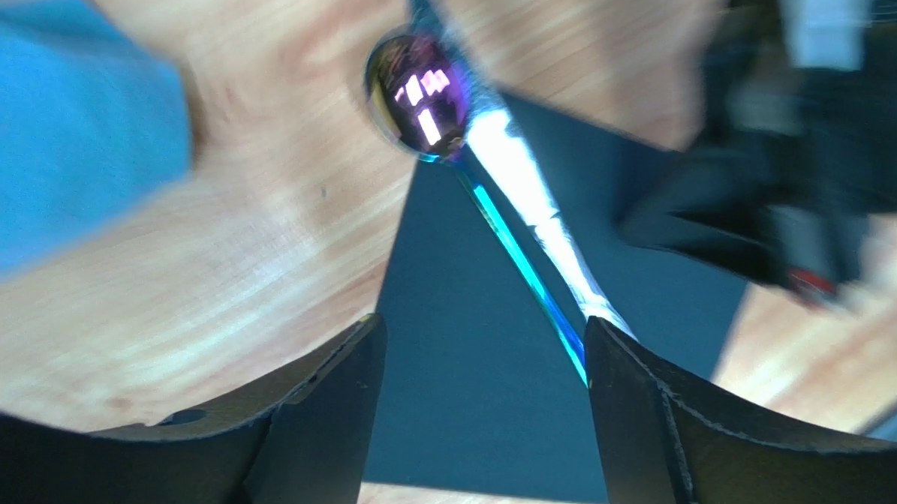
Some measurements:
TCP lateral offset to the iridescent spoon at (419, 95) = left by 2.5cm
